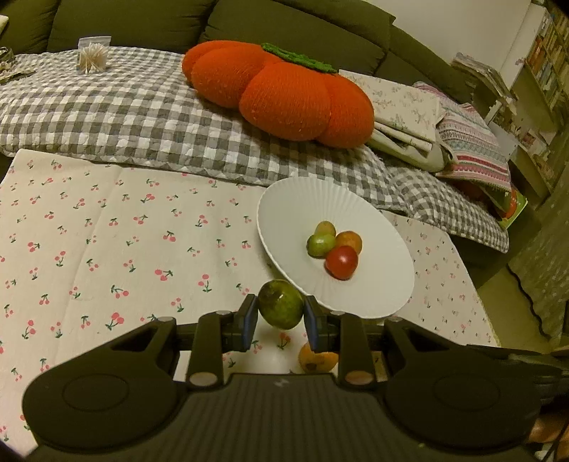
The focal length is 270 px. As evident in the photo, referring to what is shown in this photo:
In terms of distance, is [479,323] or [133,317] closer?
[133,317]

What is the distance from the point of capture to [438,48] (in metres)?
0.874

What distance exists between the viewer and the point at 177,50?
1.992 feet

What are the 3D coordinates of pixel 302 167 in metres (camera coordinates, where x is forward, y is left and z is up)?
(0.394, -0.033, 0.109)

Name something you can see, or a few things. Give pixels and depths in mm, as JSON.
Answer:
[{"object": "white ribbed plate", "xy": [284, 206], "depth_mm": 329}, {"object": "cherry-print cloth", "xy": [106, 231], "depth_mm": 237}, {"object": "dark sofa", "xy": [284, 21], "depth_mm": 623}, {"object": "red fruit", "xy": [341, 262], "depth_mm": 292}, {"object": "big orange pumpkin cushion", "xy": [280, 92], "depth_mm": 316}, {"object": "small orange fruit", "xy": [318, 359], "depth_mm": 208}]

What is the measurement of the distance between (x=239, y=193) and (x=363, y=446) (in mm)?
336

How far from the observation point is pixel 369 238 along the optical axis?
0.362 m

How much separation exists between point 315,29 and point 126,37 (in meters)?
0.595

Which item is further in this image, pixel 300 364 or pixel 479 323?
pixel 479 323

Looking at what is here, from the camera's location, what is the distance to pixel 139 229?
0.256m

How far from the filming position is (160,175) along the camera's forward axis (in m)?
0.316

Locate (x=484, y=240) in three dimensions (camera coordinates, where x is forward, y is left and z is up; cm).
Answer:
(60.2, -59.1, -0.5)

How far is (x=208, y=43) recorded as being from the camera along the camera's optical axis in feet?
1.171

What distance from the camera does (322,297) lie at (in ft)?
0.806

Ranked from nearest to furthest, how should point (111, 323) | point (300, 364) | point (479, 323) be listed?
point (111, 323), point (300, 364), point (479, 323)

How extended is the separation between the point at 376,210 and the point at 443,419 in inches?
14.40

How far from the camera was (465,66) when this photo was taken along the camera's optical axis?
0.835 meters

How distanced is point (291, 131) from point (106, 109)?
27.1 centimetres
